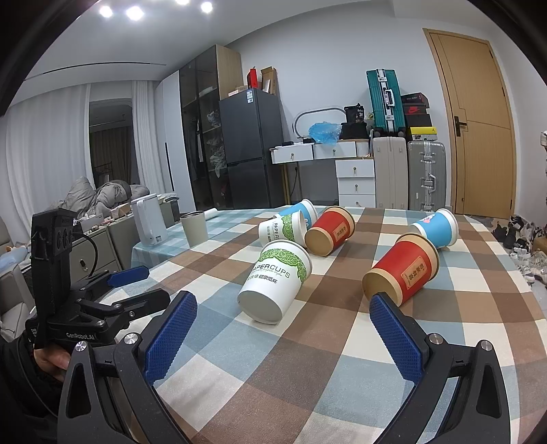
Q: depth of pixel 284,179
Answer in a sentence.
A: Pixel 284,179 lies at roughly 266.1 centimeters from the camera.
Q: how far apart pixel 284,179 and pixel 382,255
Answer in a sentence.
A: A string stretched from pixel 284,179 to pixel 382,255 would measure 242.6 centimeters.
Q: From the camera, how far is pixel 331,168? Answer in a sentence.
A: Looking through the camera, pixel 331,168 is about 248.6 centimeters away.
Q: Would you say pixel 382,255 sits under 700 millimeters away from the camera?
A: Yes
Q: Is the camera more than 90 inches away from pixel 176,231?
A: No
